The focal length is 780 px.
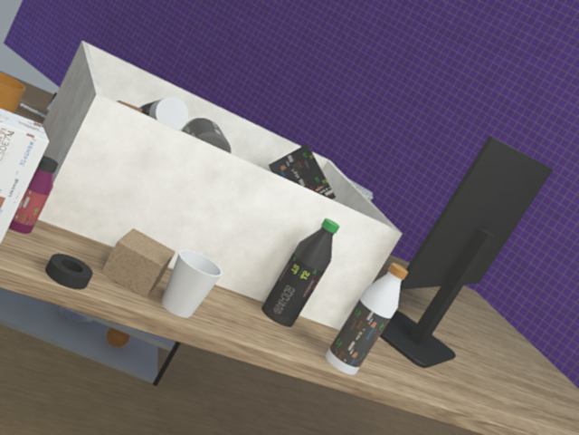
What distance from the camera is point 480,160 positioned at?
133.9 cm

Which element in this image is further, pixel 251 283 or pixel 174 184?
pixel 251 283

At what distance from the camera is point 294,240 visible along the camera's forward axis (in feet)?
4.485

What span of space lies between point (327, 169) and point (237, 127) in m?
0.228

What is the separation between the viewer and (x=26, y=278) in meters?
1.037

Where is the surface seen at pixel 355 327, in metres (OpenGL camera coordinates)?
(0.108, -0.181, -1.285)

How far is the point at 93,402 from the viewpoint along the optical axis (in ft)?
8.062

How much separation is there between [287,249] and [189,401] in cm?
155.4

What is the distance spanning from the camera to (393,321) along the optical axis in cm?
166.8

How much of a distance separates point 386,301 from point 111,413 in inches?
57.81

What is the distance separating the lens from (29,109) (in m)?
1.716

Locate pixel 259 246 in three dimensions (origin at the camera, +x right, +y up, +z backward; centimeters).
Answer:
(-5.3, -5.1, -135.2)

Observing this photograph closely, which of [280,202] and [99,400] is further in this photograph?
[99,400]

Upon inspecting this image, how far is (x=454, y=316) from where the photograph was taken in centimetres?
202.1

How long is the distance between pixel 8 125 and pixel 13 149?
0.033 meters

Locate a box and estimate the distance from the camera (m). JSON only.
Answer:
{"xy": [137, 262], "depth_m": 1.149}

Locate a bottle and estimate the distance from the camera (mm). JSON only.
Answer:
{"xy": [366, 322], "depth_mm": 1276}

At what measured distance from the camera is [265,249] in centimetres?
135.7

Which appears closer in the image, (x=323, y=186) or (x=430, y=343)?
(x=323, y=186)

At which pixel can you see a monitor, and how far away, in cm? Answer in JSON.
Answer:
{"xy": [464, 243], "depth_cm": 154.7}
